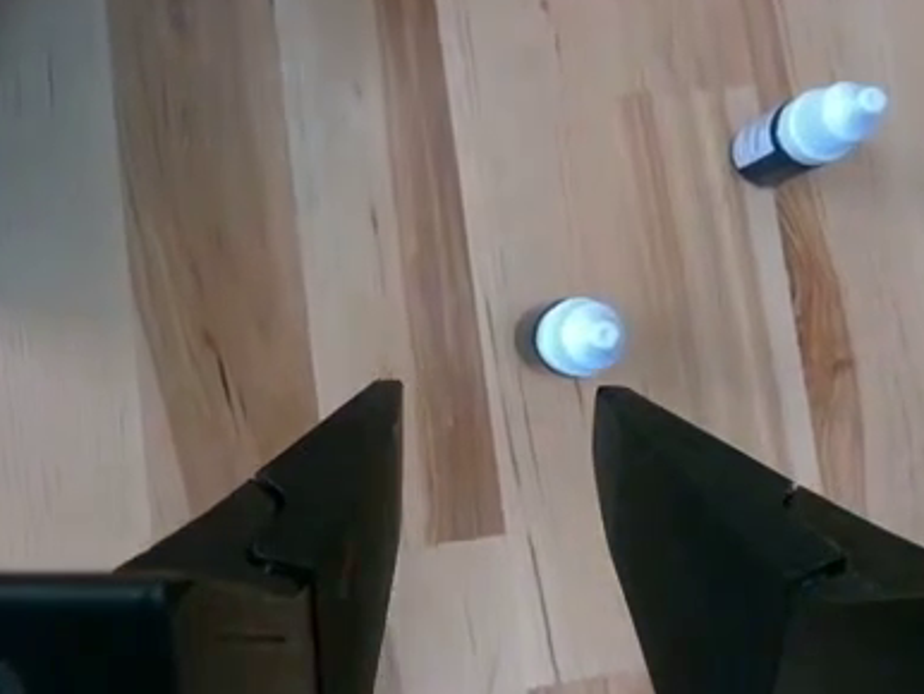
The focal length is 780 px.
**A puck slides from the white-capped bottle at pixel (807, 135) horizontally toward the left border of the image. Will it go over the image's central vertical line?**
yes

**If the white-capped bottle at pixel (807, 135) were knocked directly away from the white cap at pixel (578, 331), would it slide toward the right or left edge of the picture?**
right

